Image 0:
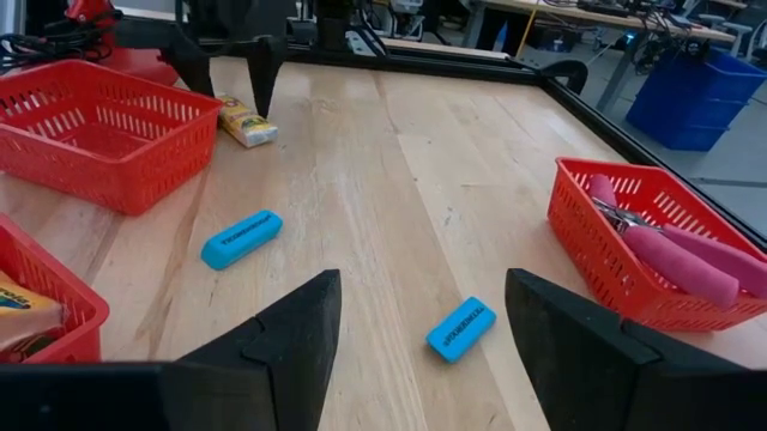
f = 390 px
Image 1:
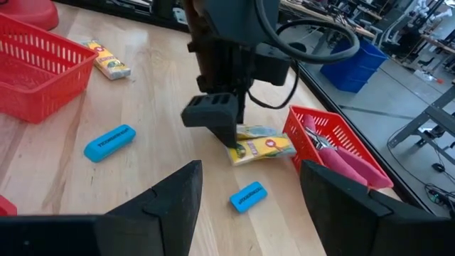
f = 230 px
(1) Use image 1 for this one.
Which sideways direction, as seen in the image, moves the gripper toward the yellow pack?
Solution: left
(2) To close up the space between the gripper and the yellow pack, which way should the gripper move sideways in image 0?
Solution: left
